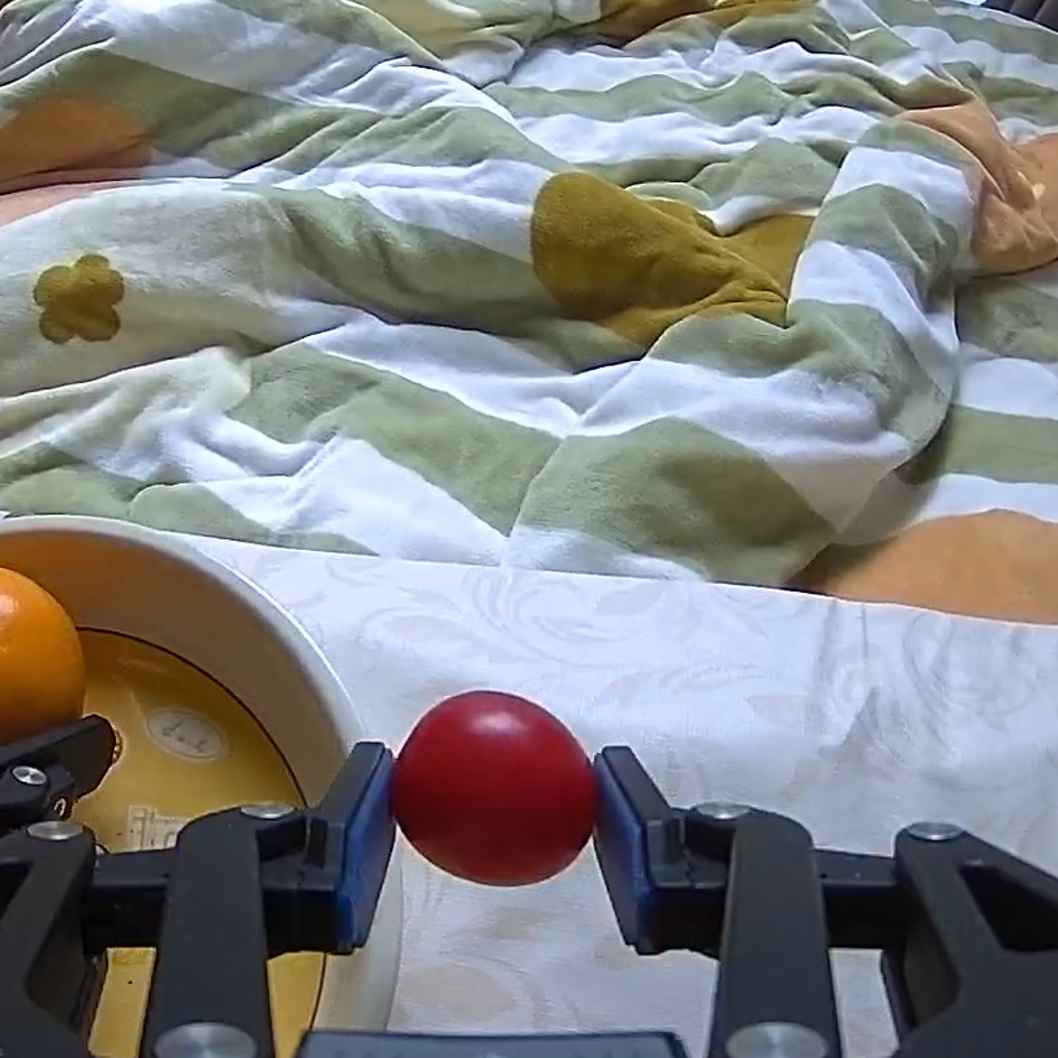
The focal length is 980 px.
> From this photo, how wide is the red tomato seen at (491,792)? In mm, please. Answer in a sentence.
To fit around the red tomato seen at (491,792), the fingers should spread 28 millimetres.
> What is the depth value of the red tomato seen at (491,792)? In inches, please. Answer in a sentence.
Along the camera's viewing axis, the red tomato seen at (491,792) is 4.9 inches out.
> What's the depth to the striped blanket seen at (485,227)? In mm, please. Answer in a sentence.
The camera is separated from the striped blanket seen at (485,227) by 570 millimetres.
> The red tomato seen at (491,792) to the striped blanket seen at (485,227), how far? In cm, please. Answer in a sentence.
The direct distance between the red tomato seen at (491,792) and the striped blanket seen at (485,227) works out to 49.6 centimetres.
